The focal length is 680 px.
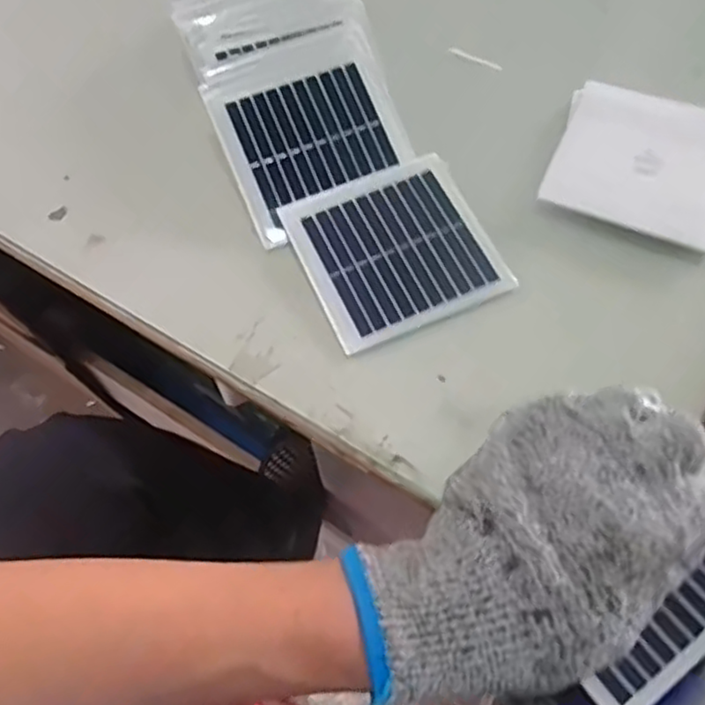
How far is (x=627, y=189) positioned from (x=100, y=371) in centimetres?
66.3

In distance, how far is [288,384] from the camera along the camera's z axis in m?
0.327

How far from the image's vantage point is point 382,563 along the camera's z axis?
25.2 centimetres

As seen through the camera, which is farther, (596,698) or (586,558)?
(596,698)

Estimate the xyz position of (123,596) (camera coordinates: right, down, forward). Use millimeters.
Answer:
(-80, 85, 239)

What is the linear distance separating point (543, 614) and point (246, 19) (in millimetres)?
360

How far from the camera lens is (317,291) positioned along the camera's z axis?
13.66 inches

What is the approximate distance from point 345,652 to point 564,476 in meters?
0.098

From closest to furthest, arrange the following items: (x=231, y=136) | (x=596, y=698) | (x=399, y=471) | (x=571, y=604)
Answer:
1. (x=571, y=604)
2. (x=596, y=698)
3. (x=399, y=471)
4. (x=231, y=136)

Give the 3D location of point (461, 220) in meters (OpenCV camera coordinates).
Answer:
(0.058, -0.070, 0.363)

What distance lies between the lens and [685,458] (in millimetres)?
243

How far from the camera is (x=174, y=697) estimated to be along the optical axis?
0.758 ft

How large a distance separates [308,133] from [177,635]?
26.5 cm

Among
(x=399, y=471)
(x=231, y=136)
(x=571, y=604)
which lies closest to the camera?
(x=571, y=604)

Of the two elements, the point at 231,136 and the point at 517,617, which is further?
the point at 231,136

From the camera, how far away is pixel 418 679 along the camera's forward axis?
0.759 ft

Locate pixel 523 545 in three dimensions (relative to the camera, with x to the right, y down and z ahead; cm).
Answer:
(5.8, 6.6, 23.2)

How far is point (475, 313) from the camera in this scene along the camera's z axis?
33.9cm

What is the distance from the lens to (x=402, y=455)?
1.015 feet

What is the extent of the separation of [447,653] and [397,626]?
0.019 m

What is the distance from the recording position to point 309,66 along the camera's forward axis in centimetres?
39.0

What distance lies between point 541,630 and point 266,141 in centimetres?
27.8

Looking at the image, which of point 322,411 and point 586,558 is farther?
point 322,411
